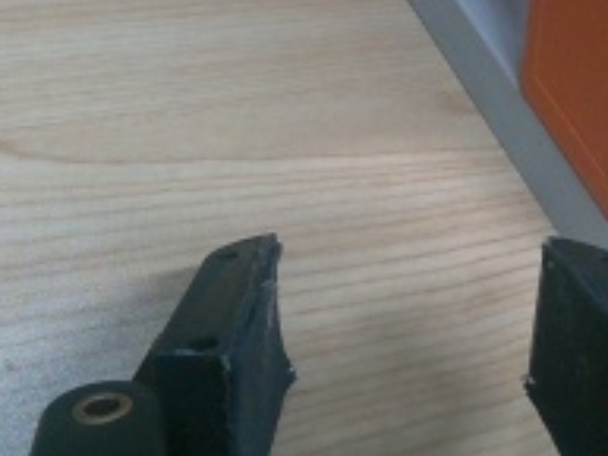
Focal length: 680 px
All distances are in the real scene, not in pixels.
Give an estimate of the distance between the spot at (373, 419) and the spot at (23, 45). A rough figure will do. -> About 9 cm.
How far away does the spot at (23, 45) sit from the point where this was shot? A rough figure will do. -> Somewhere near 13 cm.
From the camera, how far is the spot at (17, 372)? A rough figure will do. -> The spot at (17, 372) sits about 10 cm away.
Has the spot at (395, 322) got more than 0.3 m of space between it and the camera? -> nope
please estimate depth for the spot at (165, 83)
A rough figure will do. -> 14 cm.
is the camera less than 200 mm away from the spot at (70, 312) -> yep
